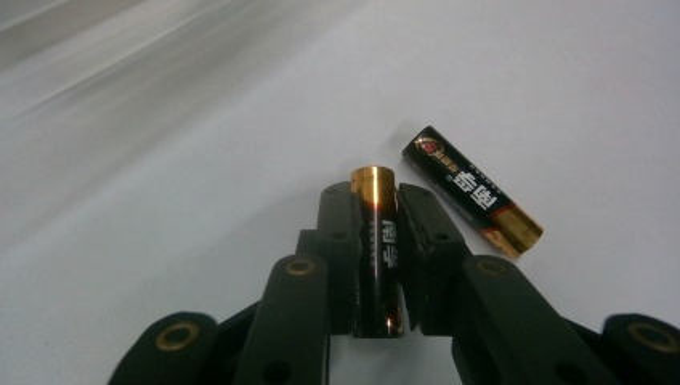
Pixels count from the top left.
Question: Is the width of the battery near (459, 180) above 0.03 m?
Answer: No

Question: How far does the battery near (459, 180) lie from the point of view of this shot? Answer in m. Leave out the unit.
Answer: 0.111

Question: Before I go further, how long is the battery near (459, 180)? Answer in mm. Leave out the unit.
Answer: 50

